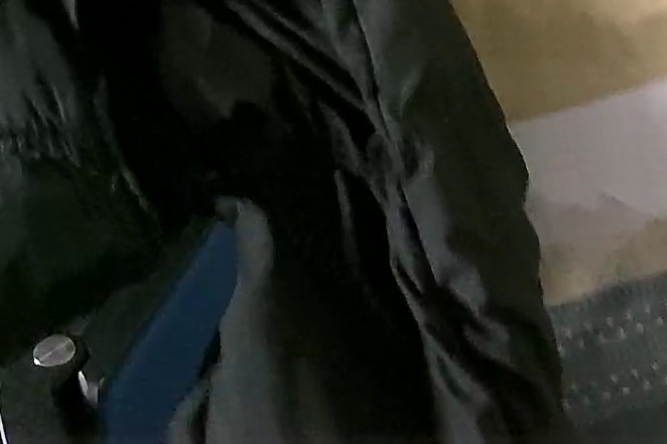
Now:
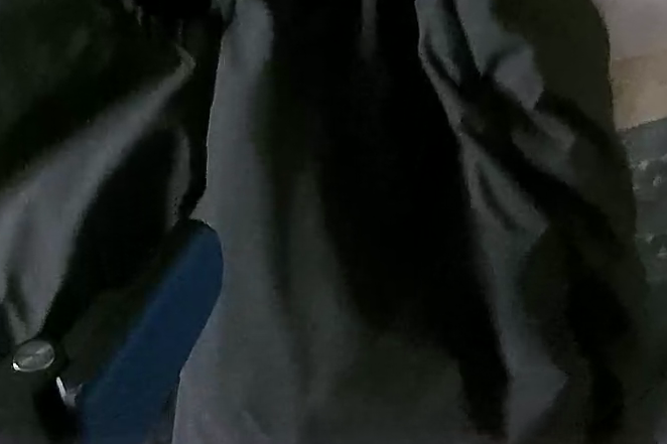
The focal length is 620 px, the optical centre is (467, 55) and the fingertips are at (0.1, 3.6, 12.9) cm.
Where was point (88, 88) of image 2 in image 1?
[112, 270]
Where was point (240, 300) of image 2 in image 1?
out of view
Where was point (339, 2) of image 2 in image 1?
[325, 218]
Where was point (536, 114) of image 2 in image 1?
[481, 317]
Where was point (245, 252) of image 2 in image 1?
[259, 412]
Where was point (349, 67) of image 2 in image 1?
[336, 273]
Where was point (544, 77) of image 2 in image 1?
[486, 289]
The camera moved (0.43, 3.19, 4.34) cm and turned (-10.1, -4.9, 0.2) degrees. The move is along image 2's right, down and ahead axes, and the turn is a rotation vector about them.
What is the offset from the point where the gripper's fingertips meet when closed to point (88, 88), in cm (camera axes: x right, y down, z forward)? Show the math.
In image 1: (112, 270)
Lens distortion: too large to triangulate
Estimated depth ~ 15.5 cm
Right of the camera ~ -11.0 cm
Down from the camera ~ 0.9 cm
Offset = (right, down, depth) - fingertips = (-11.0, 0.9, 15.5) - (0.1, 3.6, 12.9) = (-11.1, -2.7, 2.6) cm
Would the fingertips close on that exact spot? no
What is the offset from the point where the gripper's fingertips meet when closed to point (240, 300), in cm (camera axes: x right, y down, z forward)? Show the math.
In image 1: out of view, so can't triangulate
Estimated depth ~ 13.2 cm
Right of the camera ~ -5.4 cm
Down from the camera ~ 5.8 cm
Offset = (right, down, depth) - fingertips = (-5.4, 5.8, 13.2) - (0.1, 3.6, 12.9) = (-5.5, 2.2, 0.3) cm
Would the fingertips close on that exact spot? no
